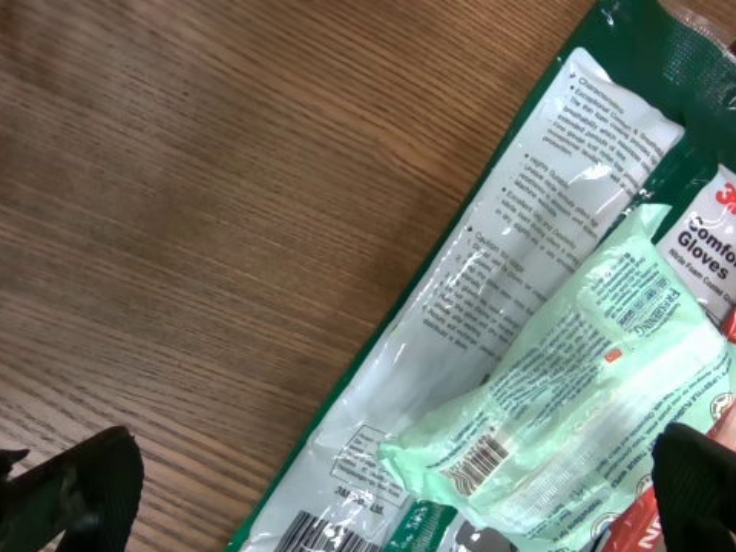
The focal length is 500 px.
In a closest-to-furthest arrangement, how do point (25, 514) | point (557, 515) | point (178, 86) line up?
point (25, 514) < point (557, 515) < point (178, 86)

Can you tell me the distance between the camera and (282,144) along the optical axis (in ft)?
0.60

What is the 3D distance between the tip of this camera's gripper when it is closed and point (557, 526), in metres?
0.10

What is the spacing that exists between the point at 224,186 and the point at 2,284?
0.08 meters

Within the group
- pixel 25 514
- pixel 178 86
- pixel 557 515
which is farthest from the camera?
pixel 178 86

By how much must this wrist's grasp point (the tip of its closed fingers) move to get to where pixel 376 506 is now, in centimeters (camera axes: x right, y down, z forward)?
(-0.2, 5.2, 8.9)

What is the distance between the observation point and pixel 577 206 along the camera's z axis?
0.18 meters

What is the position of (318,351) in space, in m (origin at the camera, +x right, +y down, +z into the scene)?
(-0.019, 0.029, 0.191)

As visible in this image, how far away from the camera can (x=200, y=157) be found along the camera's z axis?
0.18m

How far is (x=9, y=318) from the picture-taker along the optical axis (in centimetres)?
18.2

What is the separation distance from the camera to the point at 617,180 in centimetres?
18.1

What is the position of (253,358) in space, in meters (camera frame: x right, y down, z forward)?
(-0.043, 0.031, 0.190)

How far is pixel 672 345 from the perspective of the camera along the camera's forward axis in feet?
0.52

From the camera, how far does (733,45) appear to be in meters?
0.19

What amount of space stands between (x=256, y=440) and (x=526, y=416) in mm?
101

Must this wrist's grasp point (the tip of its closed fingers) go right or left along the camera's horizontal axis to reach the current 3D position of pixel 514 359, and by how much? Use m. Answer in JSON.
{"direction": "right", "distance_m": 0.044}

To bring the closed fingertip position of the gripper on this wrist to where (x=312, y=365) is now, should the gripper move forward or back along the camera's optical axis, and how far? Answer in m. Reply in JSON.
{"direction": "forward", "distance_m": 0.097}

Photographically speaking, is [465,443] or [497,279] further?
[497,279]

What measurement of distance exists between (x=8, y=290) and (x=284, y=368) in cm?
10.0

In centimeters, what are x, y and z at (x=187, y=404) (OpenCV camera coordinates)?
(-6.7, 4.8, 19.0)

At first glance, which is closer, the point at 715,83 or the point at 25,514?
the point at 25,514

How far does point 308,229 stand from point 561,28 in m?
0.12

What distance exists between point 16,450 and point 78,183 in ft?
0.33

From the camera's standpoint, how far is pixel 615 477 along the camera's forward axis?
158 mm

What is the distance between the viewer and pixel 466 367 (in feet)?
0.61

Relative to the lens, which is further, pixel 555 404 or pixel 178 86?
pixel 178 86

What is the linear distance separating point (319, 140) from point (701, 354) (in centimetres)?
15.2
